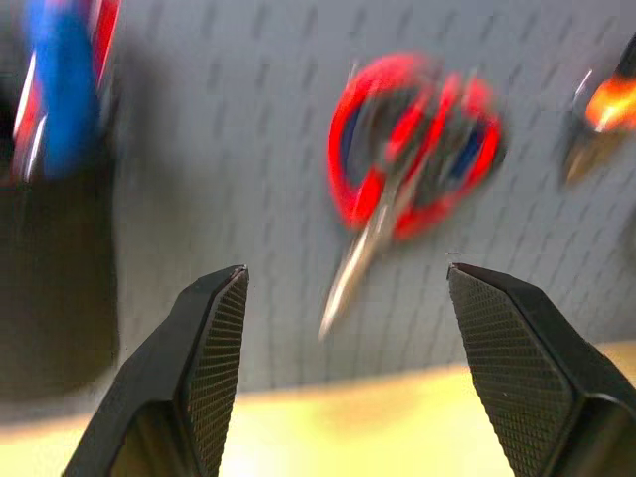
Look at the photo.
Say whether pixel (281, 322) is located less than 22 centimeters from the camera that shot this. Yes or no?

No

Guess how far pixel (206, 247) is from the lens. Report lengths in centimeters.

25.3 centimeters

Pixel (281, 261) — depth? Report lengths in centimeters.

26.8 centimeters

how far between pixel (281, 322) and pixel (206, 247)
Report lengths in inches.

3.5 inches

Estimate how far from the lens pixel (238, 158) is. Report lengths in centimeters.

22.2 centimeters

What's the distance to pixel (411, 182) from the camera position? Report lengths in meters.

0.218 meters

